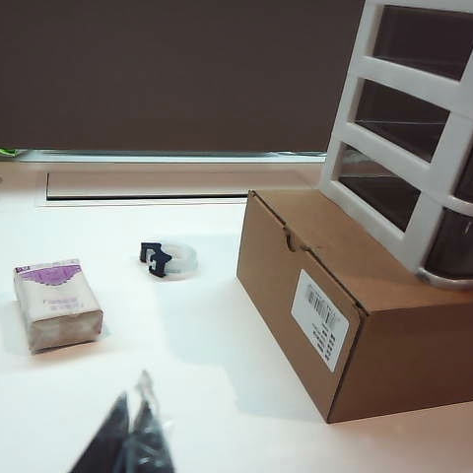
In which direction, left or right, would the box at (317, 297) need to slide to be horizontally centred in this wrist-camera image?
Answer: left
Taking the box at (317, 297) as the reference point, is the small tape roll at (169, 258) to the right or to the left in the picture?
Answer: left
